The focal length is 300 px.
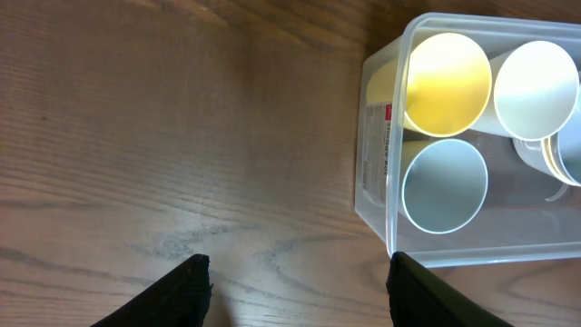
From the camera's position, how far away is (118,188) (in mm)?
268

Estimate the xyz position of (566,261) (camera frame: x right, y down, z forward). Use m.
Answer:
(0.363, 0.129, 0.389)

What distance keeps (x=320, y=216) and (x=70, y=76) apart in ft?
0.858

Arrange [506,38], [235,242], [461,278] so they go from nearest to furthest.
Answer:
[506,38], [235,242], [461,278]

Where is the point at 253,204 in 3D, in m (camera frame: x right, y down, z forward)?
(-0.040, 0.041, 0.295)

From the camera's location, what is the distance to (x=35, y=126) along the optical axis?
24.8 centimetres

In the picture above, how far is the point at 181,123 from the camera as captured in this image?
0.887 feet

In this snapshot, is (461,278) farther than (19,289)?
Yes

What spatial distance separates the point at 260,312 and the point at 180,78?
250 millimetres

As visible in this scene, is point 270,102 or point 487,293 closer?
point 270,102

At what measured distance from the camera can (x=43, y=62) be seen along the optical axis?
242mm

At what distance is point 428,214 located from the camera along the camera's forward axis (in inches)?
9.94

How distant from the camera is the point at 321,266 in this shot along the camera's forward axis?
320 mm

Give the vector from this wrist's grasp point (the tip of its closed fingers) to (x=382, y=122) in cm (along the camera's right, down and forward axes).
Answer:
(7.3, -6.8, 14.4)

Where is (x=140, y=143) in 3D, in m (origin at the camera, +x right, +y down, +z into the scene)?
(-0.139, -0.019, 0.266)

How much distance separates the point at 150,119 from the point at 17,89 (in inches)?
4.09

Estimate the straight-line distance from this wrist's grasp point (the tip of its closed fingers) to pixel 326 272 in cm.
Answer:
24.6

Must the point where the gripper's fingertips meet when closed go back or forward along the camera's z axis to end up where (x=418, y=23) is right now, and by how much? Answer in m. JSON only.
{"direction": "forward", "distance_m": 0.110}

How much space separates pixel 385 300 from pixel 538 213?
0.225m

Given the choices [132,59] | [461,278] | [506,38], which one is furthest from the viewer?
[461,278]

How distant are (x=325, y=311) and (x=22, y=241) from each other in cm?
30.1

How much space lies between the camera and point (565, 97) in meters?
0.240

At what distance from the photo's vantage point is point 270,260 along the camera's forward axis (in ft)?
1.010

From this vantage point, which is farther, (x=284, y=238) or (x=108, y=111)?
(x=284, y=238)

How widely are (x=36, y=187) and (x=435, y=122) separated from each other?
1.142 feet

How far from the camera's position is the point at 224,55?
0.883ft

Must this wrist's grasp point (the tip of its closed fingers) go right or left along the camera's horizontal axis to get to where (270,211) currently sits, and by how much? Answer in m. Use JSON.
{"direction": "left", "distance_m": 0.022}
